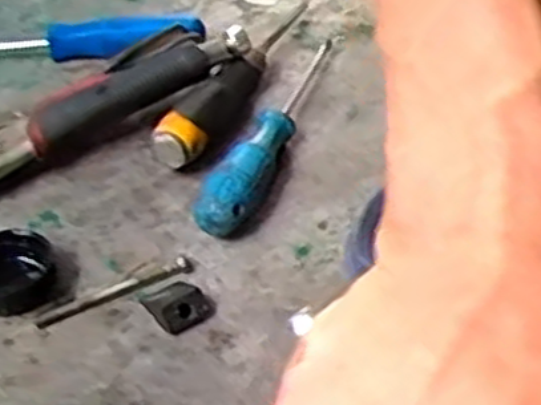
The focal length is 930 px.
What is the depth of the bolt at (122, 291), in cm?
45.5
